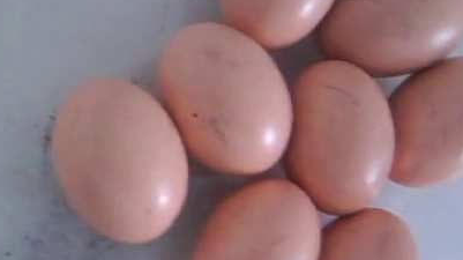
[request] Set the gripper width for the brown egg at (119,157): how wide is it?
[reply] I'd estimate 4.2 centimeters.
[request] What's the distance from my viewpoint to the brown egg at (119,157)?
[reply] I'd estimate 17.7 centimeters.
